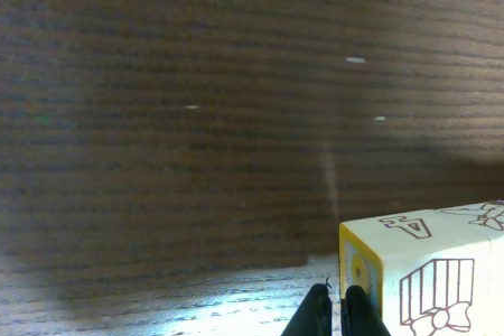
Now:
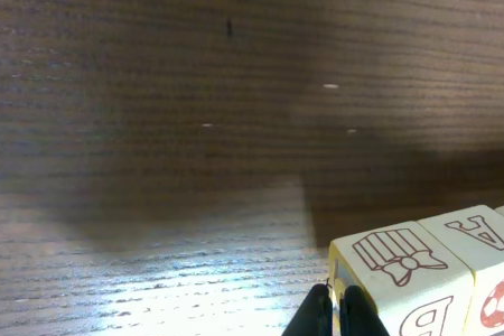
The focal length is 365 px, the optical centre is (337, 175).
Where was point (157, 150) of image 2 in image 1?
[126, 138]
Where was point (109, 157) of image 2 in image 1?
[60, 146]
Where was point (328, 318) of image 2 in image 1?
on the gripper
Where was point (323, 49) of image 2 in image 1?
[347, 10]
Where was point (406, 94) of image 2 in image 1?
[449, 73]
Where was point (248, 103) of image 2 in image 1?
[247, 79]
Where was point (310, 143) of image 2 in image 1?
[327, 133]
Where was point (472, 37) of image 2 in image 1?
out of view
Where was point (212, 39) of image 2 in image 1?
out of view
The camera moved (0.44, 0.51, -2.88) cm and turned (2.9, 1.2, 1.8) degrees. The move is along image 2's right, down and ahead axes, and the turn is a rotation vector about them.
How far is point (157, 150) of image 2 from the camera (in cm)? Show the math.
Match in image 1: (126, 138)
Lens distortion: small
With the camera's turn undone = (126, 138) rotated by (-2.9, -1.2, -1.8) degrees = (116, 163)
Disparity in x = 116 - 157 = -41 px
Pixels from centre = 116 - 337 = -221 px
Depth = (focal length * move right - pixels from centre * move ahead) / disparity = (365 * 0.44 - (-221) * (-2.88)) / (-41) = (160.6 - 636.48) / (-41) = -475.88 / (-41) = 11.6 cm
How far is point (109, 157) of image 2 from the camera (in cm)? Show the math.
Match in image 1: (60, 146)
Lens distortion: small
With the camera's turn undone = (60, 146) rotated by (-2.9, -1.2, -1.8) degrees = (48, 173)
Disparity in x = 48 - 109 = -61 px
Pixels from centre = 48 - 337 = -289 px
Depth = (focal length * move right - pixels from centre * move ahead) / disparity = (365 * 0.44 - (-289) * (-2.88)) / (-61) = (160.6 - 832.32) / (-61) = -671.72 / (-61) = 11.0 cm
